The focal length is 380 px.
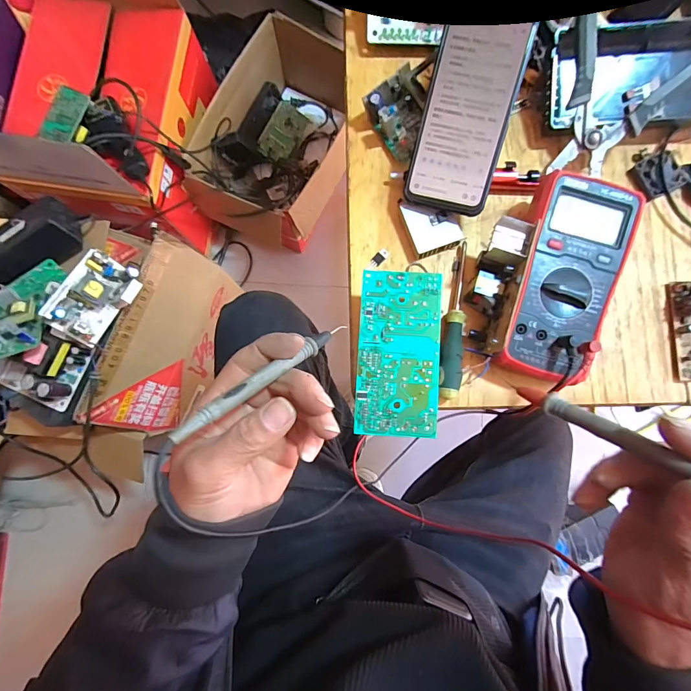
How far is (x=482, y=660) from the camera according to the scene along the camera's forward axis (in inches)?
10.52

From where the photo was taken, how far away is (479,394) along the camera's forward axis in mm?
367

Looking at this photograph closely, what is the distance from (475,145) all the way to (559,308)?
167 millimetres

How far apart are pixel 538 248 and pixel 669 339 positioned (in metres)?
0.170

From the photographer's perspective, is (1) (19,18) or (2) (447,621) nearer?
(2) (447,621)

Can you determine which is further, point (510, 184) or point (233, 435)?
point (510, 184)

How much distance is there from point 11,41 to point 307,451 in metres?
0.988

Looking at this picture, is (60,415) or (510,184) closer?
(510,184)

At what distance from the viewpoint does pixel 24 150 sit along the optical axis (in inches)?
24.89

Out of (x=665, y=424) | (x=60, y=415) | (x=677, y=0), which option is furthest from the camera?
(x=60, y=415)

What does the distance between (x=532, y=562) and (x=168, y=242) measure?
0.692 meters

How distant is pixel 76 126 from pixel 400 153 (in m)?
0.580

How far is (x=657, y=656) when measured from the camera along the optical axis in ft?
0.583

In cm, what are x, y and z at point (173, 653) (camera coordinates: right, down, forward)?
(-10.6, 19.3, 22.7)

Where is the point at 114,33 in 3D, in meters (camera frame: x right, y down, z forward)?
(-0.436, -0.587, 0.793)

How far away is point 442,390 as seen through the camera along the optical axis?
347mm

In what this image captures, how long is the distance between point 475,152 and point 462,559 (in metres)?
0.480

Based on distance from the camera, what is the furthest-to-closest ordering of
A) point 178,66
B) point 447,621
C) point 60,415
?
1. point 178,66
2. point 60,415
3. point 447,621

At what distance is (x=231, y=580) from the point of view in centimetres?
26.4

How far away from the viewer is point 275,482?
0.271m

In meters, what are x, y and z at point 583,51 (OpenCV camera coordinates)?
(0.217, -0.263, 0.358)

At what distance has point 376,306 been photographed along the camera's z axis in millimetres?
345

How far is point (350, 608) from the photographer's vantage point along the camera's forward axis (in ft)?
1.028
